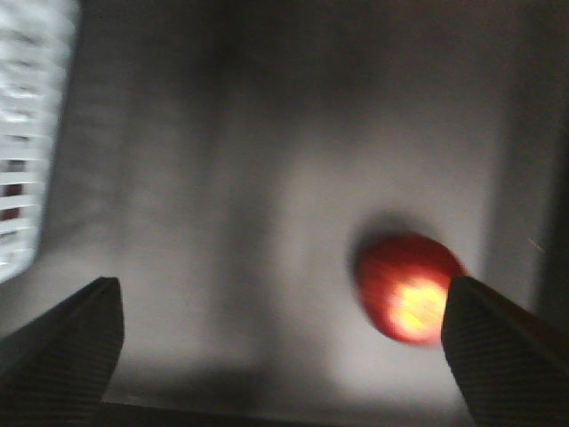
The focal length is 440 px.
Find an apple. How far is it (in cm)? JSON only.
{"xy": [409, 290], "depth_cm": 27.6}
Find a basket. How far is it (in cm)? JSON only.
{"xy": [28, 132], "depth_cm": 28.4}
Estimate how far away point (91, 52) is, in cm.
34.4
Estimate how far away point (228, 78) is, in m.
0.343
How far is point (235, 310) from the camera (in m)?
0.352
